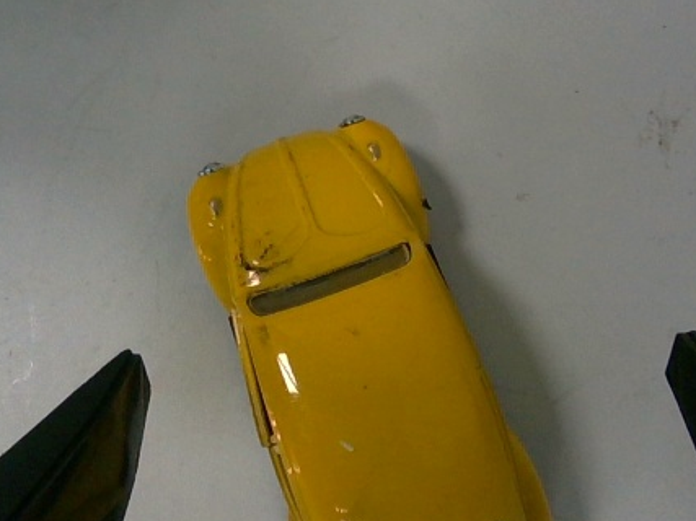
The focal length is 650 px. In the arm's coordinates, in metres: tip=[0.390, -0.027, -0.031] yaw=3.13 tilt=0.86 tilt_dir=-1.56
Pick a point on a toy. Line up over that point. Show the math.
Toy: at (413, 490)
Where the gripper would land: (377, 358)
Error right in the image ≈ 0.005 m
Error up in the image ≈ -0.020 m
Image right, in the arm's axes = (cos(yaw), sin(yaw)) = (cos(3.13), sin(3.13)) = (-1.000, 0.012)
Image up, in the arm's axes = (-sin(yaw), cos(yaw)) = (-0.012, -1.000)
Move = error right × image right + error up × image up = 0.005 × (-1.000, 0.012) + (-0.020) × (-0.012, -1.000) = (-0.005, 0.020) m
Goal = tip + move = (0.390, -0.027) + (-0.005, 0.020) = (0.385, -0.007) m
Length of the move = √((-0.005)² + 0.020²) = 0.021 m
Lined up to begin with (within 0.02 m)? 0.021 ≥ 0.02, so no
